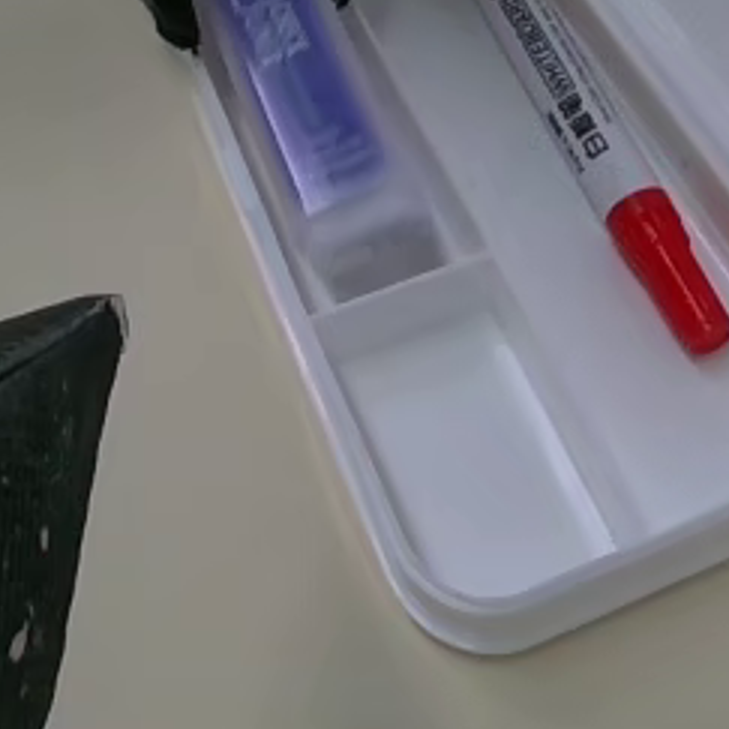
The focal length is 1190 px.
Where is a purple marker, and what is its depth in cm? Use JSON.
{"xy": [355, 214], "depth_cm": 22.3}
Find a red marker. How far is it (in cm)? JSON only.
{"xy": [622, 190], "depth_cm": 22.7}
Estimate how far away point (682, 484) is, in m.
0.204
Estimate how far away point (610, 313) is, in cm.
22.5
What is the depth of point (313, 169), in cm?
22.6
